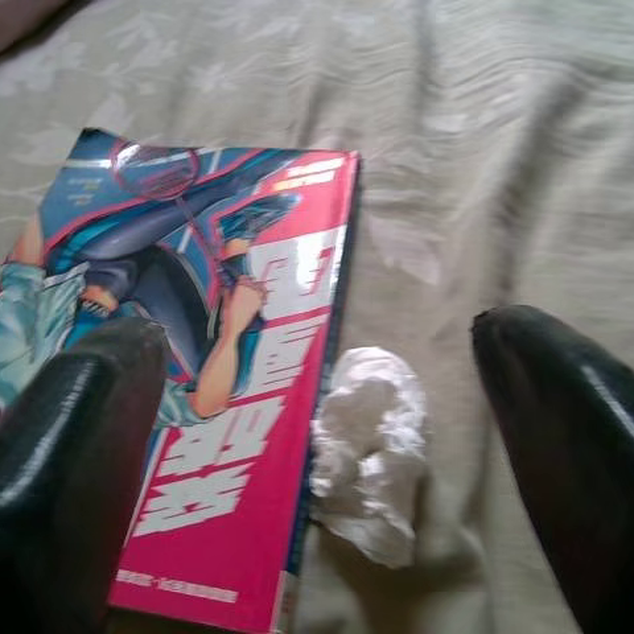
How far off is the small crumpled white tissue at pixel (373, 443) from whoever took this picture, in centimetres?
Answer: The small crumpled white tissue at pixel (373, 443) sits about 15.5 centimetres away.
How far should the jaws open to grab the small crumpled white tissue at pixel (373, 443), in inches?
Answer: It measures about 1.3 inches.
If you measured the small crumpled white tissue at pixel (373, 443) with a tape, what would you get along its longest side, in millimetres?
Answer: Best guess, 63 millimetres.
